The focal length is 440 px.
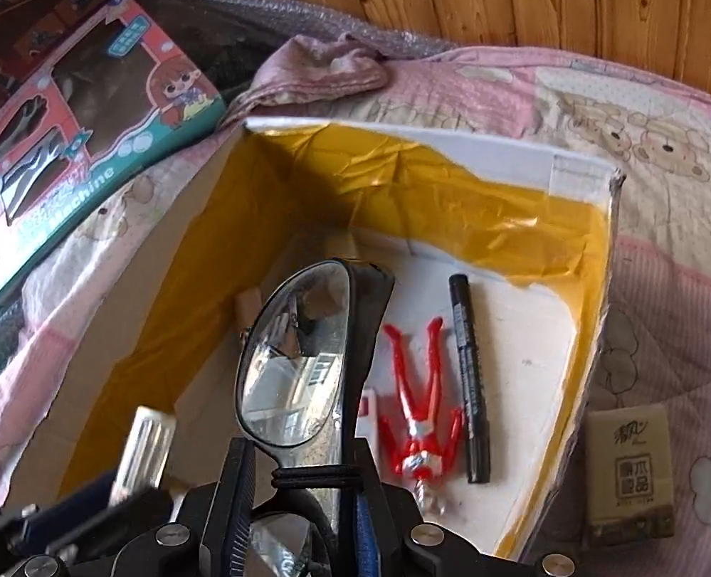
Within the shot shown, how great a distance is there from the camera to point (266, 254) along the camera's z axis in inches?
12.66

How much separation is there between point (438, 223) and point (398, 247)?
4.7 centimetres

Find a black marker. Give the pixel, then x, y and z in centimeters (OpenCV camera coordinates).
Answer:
(467, 378), at (6.7, 5.1, 25.0)

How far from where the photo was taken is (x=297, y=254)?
0.338 metres

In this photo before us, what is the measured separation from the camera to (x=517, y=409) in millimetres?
243

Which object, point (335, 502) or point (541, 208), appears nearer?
point (335, 502)

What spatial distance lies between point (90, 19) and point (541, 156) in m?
0.608

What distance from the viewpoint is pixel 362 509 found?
87 millimetres

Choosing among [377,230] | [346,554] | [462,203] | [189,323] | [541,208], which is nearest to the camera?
[346,554]

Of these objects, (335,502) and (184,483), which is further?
(184,483)

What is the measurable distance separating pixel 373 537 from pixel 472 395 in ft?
0.584

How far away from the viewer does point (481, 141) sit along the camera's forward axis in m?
0.204

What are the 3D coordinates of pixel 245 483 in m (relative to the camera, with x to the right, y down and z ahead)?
(-0.025, 0.046, 0.093)

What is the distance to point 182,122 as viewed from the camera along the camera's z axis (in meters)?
0.407

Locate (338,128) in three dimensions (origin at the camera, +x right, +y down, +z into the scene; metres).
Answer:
(-0.008, -0.091, 0.237)

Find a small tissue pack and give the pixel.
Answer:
[631, 470]

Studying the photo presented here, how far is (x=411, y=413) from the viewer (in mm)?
246

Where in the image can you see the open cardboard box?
(595, 321)

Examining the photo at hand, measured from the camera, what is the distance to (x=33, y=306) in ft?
1.273

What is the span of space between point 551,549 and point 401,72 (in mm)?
481
